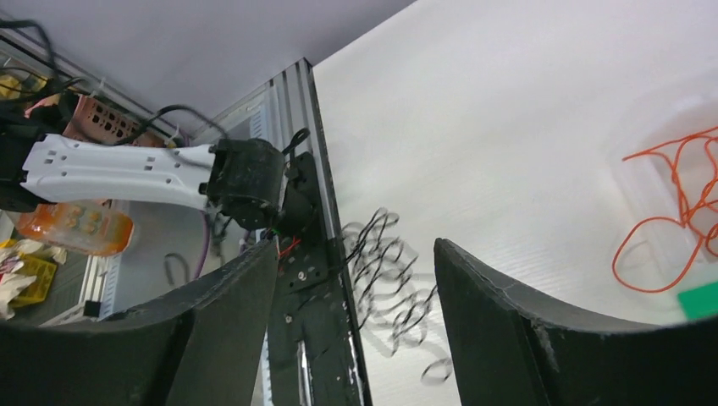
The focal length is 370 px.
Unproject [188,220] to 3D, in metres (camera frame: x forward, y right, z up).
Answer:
(0.626, -0.290, -0.028)

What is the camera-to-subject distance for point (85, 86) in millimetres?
589

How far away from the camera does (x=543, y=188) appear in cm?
35.3

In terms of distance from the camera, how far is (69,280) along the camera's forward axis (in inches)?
95.27

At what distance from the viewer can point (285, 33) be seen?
0.61 meters

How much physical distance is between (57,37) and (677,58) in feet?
2.57

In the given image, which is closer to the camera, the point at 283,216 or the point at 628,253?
the point at 628,253

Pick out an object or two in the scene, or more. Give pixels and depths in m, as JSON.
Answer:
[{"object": "black curls", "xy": [384, 274], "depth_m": 0.404}]

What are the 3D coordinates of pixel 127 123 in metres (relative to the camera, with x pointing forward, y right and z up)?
(0.709, -0.448, 0.157)

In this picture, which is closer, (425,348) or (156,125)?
(425,348)

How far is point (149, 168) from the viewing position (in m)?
0.38

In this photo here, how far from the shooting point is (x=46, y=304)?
2.45 m

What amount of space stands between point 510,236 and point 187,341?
33.3cm

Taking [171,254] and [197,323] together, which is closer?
[197,323]

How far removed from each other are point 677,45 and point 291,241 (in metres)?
0.45

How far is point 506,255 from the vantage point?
1.137 feet

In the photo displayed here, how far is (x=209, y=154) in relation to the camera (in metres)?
0.39

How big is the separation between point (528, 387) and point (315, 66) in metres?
0.62
